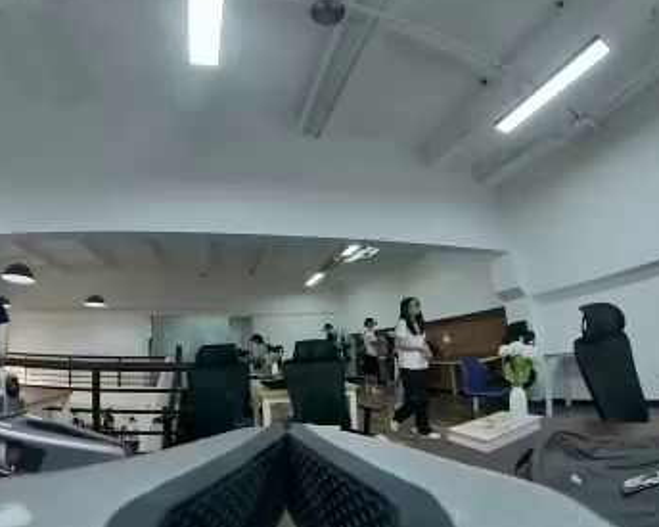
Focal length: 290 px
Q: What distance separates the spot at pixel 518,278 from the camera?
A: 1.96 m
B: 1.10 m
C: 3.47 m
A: C
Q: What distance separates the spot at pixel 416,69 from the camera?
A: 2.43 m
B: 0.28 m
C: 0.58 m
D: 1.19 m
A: A
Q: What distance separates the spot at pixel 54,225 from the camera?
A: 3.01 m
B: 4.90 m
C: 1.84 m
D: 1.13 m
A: C
